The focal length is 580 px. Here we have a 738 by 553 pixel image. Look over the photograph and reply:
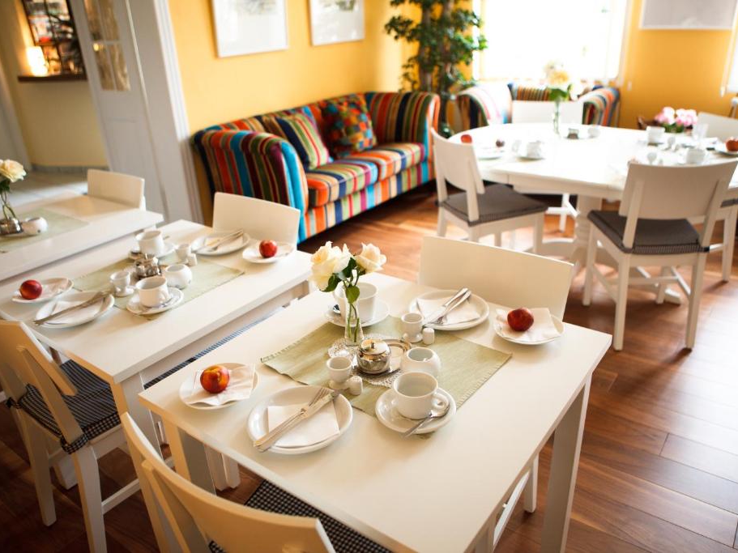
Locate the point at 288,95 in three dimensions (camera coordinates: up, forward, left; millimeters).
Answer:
(1378, 4422, 612)

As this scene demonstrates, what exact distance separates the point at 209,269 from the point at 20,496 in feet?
3.47

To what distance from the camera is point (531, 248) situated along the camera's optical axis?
141 inches

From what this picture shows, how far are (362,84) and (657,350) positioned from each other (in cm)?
350

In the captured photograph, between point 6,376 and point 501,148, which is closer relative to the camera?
point 6,376

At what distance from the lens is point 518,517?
72.3 inches

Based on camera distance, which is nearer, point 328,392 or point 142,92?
point 328,392

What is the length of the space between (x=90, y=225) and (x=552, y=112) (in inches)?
114

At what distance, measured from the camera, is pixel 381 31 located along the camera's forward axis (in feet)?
16.9

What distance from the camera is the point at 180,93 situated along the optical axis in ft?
12.1

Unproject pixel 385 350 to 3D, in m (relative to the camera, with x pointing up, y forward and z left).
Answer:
(-0.17, 1.30, -0.04)

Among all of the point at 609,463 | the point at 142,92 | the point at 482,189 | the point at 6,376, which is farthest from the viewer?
the point at 142,92

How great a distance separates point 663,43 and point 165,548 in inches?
187

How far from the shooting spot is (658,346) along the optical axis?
8.70 ft

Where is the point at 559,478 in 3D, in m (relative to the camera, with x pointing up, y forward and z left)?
(-0.52, 1.49, -0.49)

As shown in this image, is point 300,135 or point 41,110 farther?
point 41,110

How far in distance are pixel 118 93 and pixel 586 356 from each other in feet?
12.4

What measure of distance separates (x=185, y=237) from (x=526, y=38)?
398cm

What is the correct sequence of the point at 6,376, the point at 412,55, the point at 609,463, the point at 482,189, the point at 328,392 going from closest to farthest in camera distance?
the point at 328,392 < the point at 6,376 < the point at 609,463 < the point at 482,189 < the point at 412,55

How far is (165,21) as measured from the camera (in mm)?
3514

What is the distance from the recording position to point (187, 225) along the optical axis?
2274 mm

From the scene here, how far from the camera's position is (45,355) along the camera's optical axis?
1408 mm

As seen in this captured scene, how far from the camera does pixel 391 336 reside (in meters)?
1.44
